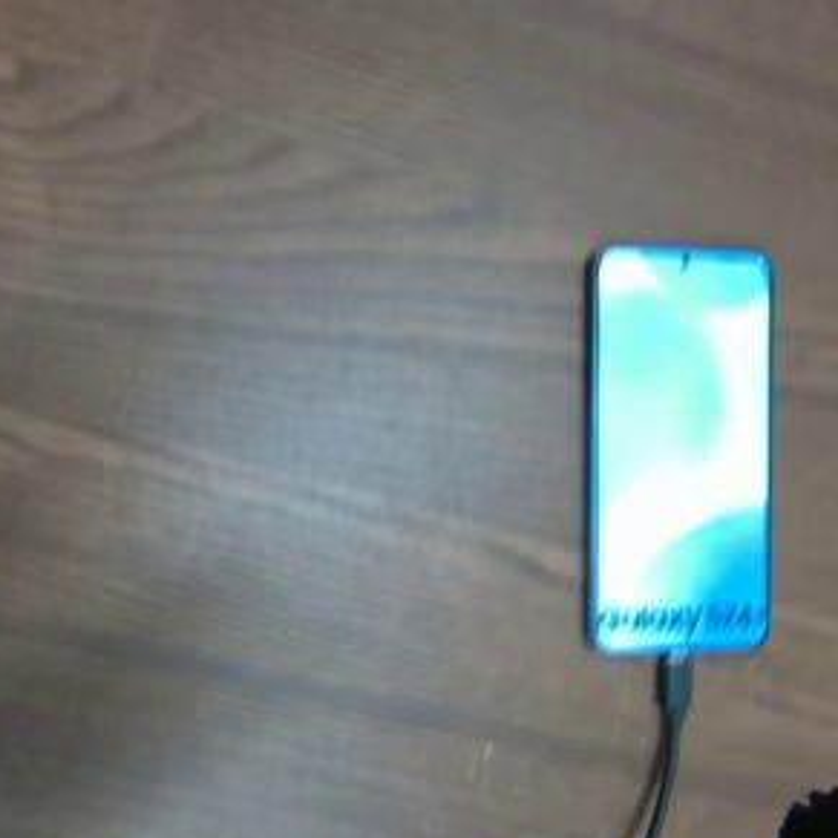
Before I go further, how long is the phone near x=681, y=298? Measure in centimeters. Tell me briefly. around 15.8 centimetres
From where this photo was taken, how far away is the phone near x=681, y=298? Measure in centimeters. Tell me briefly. 36.4 centimetres.
